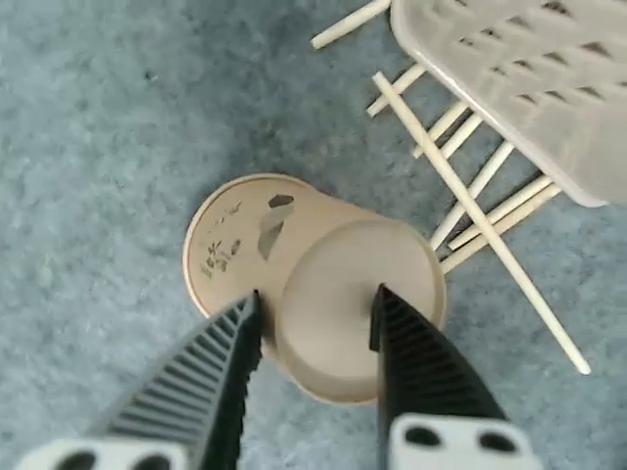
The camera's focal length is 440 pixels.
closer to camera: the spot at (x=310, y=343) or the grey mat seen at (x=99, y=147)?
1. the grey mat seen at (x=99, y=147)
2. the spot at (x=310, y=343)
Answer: 2
